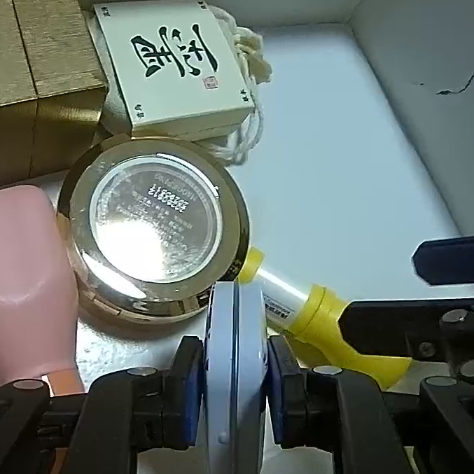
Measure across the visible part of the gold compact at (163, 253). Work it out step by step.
Physical size ≈ 7.1 cm
Edges: (131, 139), (182, 318)
Size in pixels = √((182 − 131)² + (318 − 139)²) = 186 px
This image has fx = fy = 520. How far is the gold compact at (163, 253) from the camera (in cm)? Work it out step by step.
Distance from the camera = focal length × physical size / size in pixels = 520 × 7.1 / 186 = 19.8 cm
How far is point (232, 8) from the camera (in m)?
0.259
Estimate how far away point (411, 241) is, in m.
0.272
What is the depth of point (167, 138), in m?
0.205
